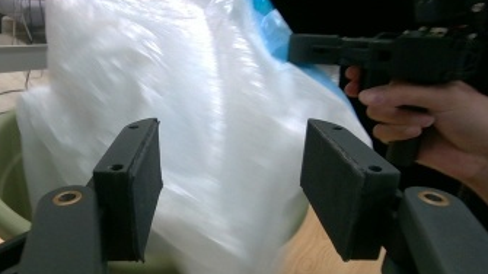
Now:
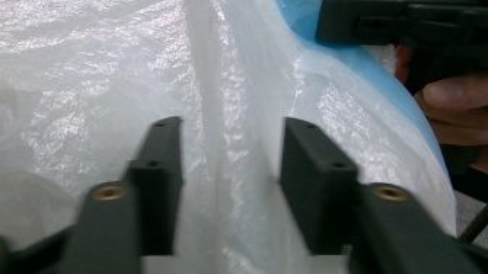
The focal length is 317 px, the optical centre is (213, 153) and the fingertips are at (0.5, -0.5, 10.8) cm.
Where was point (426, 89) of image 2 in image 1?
[360, 94]
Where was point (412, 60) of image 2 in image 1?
[360, 78]
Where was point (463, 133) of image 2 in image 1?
[397, 129]
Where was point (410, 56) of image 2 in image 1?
[358, 75]
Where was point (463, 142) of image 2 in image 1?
[398, 137]
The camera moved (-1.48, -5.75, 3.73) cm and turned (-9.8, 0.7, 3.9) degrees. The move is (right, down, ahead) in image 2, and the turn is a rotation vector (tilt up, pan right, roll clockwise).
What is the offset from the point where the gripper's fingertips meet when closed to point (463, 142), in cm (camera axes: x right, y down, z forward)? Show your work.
Same point in image 1: (398, 137)
Lens distortion: small
With the camera's turn undone = (398, 137) rotated by (9.8, -0.7, -3.9) degrees = (394, 69)
Disparity in y = 69 - 142 = -73 px
Pixels from centre = 69 - 153 = -84 px
Depth = (focal length × move down - pixels from centre × move ahead) / disparity = (317 × (-5.75) - (-84) × 3.73) / (-73) = (-1822.75 - (-313.32)) / (-73) = -1509.43 / (-73) = 20.7 cm
Right of the camera ≈ 16.5 cm
Down from the camera ≈ -0.7 cm
Offset = (right, down, depth) - fingertips = (16.5, -0.7, 20.7) - (0.5, -0.5, 10.8) = (16.0, -0.2, 9.9) cm
Would the fingertips close on that exact spot? no
